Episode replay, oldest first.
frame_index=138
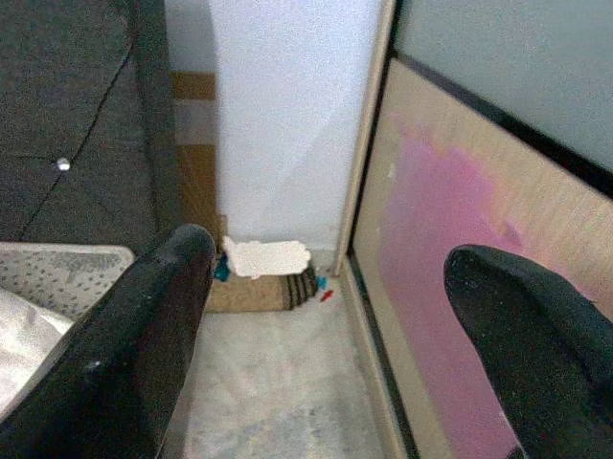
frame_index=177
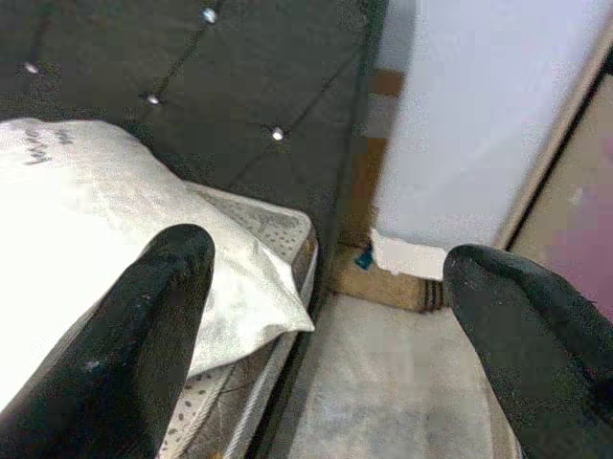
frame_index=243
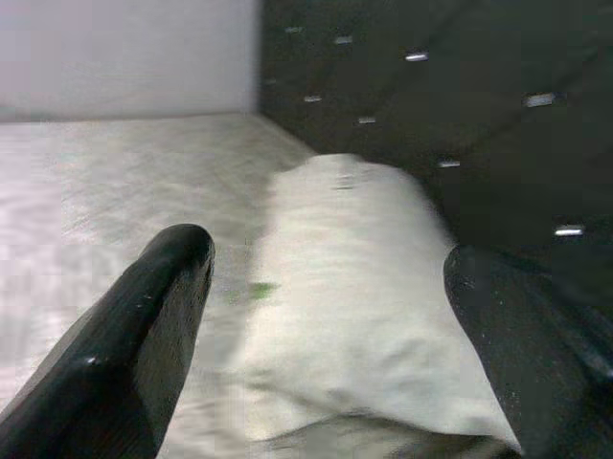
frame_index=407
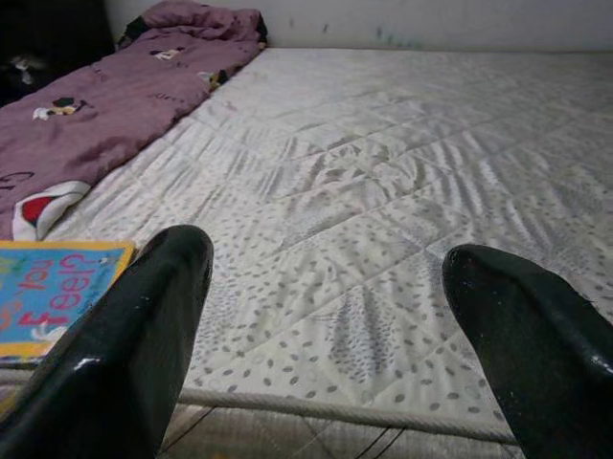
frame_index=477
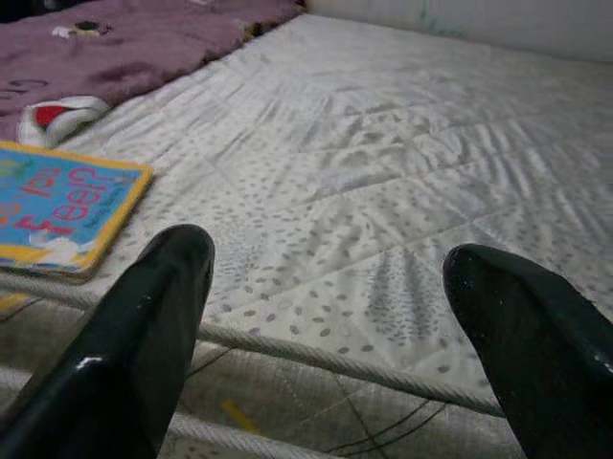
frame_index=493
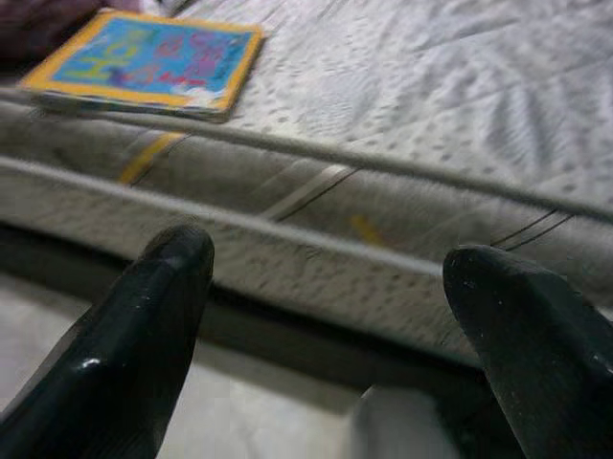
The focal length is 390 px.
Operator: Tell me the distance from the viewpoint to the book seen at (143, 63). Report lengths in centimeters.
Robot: 37.9cm
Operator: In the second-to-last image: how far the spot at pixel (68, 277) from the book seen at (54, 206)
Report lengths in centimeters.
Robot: 9.1cm
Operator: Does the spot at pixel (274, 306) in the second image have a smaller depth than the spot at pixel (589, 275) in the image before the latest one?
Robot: no
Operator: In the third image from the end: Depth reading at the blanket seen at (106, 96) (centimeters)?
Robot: 88.4cm
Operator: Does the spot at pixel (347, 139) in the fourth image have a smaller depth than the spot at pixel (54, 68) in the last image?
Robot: no
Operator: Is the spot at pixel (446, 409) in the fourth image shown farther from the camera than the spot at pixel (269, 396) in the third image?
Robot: no
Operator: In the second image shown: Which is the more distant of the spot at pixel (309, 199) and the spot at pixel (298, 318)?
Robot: the spot at pixel (309, 199)
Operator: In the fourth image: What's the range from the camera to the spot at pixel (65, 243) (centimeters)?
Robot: 46.3cm
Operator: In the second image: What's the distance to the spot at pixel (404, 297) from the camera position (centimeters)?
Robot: 111.4cm
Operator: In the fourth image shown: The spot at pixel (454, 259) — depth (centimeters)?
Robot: 9.9cm
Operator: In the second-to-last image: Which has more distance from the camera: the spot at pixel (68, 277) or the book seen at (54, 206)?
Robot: the book seen at (54, 206)
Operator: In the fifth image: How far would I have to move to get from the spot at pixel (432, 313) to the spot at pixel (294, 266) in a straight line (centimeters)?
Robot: 11.8cm
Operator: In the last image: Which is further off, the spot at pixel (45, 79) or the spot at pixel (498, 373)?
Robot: the spot at pixel (45, 79)
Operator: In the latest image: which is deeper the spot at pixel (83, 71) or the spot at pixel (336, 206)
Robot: the spot at pixel (83, 71)
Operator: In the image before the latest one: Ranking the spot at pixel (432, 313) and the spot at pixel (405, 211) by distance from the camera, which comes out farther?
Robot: the spot at pixel (405, 211)
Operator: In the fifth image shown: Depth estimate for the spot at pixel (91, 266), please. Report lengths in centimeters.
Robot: 29.9cm
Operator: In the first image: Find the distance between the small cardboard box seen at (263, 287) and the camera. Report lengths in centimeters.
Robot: 109.8cm
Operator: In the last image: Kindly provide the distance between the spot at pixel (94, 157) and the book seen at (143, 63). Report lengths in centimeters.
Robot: 10.4cm
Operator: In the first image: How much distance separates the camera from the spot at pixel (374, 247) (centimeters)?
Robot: 98.6cm
